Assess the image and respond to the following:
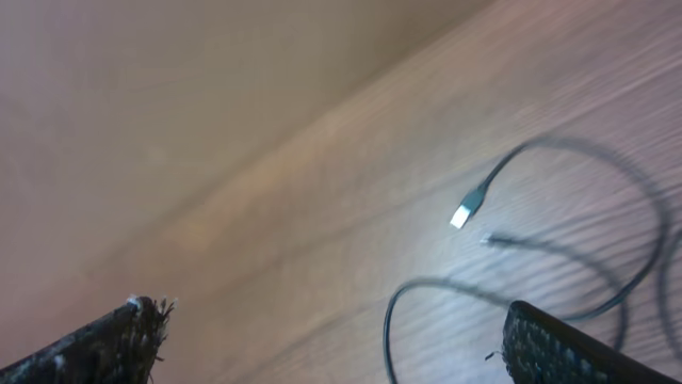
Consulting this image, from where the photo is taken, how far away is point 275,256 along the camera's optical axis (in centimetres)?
46.2

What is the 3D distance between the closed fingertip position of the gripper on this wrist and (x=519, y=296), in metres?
0.284

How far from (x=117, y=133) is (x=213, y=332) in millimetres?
289

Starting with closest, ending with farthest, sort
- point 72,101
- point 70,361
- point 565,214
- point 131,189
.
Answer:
1. point 70,361
2. point 565,214
3. point 72,101
4. point 131,189

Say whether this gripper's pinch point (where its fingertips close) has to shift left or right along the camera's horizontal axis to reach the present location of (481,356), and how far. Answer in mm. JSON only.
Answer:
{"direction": "right", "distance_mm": 134}

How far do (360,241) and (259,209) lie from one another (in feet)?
0.552

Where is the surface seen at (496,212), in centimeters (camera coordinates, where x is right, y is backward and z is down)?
(15.7, -34.3, 2.3)

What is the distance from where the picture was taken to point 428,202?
37.8 centimetres

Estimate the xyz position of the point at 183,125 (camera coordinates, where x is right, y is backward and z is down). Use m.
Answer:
(-0.190, -0.425, -0.080)

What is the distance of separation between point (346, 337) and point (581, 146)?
12.07 inches

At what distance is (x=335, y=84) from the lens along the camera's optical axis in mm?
442

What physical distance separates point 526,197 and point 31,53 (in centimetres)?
46.9

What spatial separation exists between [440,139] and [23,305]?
0.917 metres

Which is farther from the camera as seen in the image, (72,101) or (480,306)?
(72,101)

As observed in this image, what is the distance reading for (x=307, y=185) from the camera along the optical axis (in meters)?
0.464

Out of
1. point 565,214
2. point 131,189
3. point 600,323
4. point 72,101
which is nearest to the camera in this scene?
point 600,323

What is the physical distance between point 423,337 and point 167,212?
45.7 centimetres

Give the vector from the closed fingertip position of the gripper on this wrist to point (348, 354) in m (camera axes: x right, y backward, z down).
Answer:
(0.013, -0.285, 0.147)

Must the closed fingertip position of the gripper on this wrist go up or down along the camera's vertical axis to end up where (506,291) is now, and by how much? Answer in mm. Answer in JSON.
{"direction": "down", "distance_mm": 60}

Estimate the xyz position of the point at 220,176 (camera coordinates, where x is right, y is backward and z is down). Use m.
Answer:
(-0.184, -0.540, -0.021)

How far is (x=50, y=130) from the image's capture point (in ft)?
1.223

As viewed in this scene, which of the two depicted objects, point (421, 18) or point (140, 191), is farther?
point (140, 191)

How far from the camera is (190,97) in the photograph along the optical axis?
1.285ft

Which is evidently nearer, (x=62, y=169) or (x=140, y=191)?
(x=62, y=169)

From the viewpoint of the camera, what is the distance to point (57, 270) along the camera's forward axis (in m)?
0.645

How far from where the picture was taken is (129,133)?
411 millimetres

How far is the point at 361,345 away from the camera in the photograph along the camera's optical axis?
37.6cm
